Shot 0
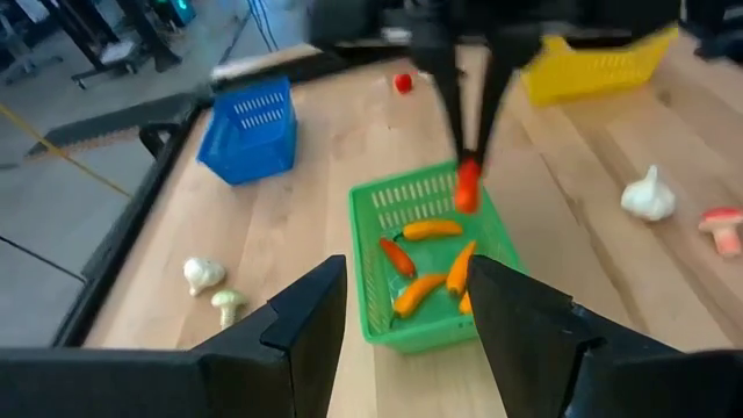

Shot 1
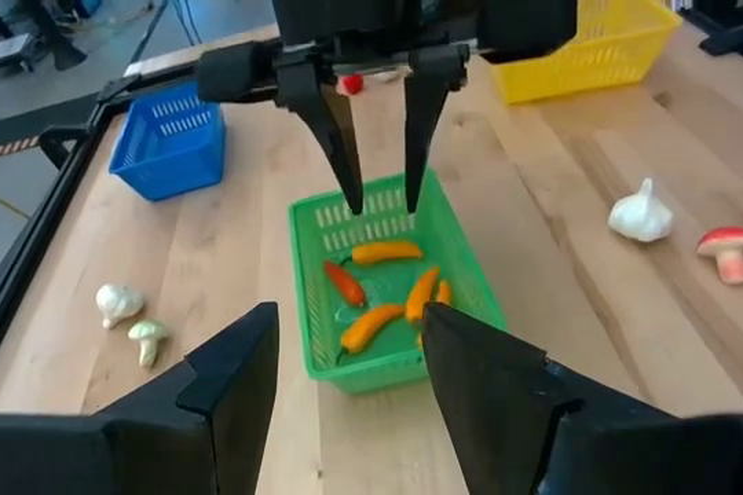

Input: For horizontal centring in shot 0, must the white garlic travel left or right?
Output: Left
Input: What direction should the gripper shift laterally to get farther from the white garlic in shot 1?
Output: Left
